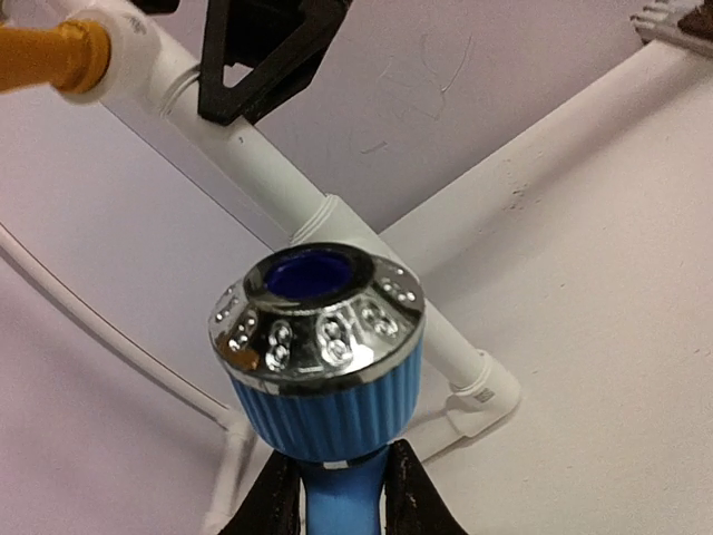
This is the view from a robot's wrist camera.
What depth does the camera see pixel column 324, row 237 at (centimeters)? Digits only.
15.7
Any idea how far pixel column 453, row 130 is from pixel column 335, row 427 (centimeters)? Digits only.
53.5
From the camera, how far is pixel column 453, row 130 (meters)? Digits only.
0.523
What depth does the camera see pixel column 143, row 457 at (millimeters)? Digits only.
396
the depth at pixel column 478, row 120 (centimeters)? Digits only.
50.4
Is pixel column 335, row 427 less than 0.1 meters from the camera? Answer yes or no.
Yes.
